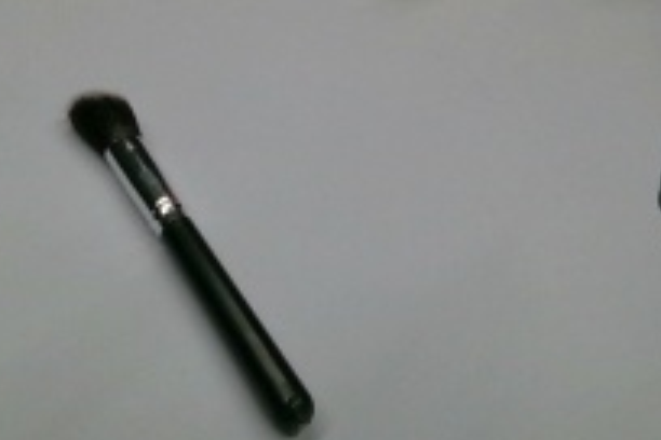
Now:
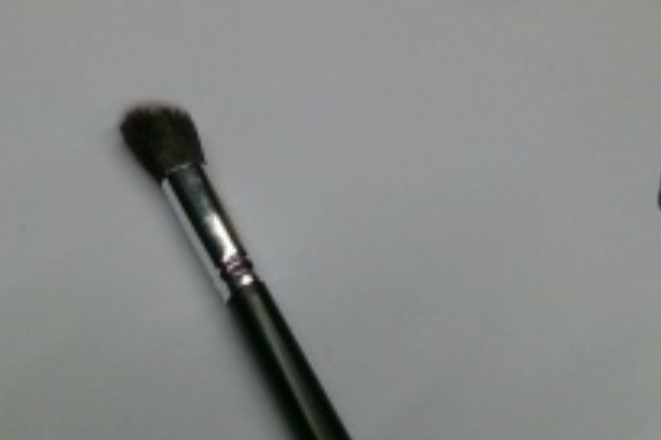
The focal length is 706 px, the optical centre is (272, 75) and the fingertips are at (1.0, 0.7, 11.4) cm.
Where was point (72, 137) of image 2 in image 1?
[26, 127]
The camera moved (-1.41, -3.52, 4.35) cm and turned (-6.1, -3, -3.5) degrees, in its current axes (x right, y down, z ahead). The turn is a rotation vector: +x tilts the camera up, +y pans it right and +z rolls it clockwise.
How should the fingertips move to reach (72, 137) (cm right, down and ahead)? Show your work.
Same point in image 1: (26, 127)
Lens distortion: small
Without the rotation = (26, 127) rotated by (6.1, 3, 3.5) degrees = (67, 38)
Disparity in y = 38 - 137 = -99 px
Pixels from centre = 38 - 75 = -37 px
Depth = (focal length * move down - pixels from centre * move ahead) / disparity = (706 * (-3.52) - (-37) * 4.35) / (-99) = (-2485.12 - (-160.95)) / (-99) = -2324.17 / (-99) = 23.5 cm
Right of the camera = (x - centre x) * depth / focal length = (72 - 272) * 23.5 / 706 = -6.7 cm
Down from the camera = (y - centre y) * depth / focal length = (137 - 75) * 23.5 / 706 = 2.1 cm
Offset = (right, down, depth) - fingertips = (-6.7, 2.1, 23.5) - (1.0, 0.7, 11.4) = (-7.7, 1.4, 12.1) cm
Would closing now pinch that exact spot? no
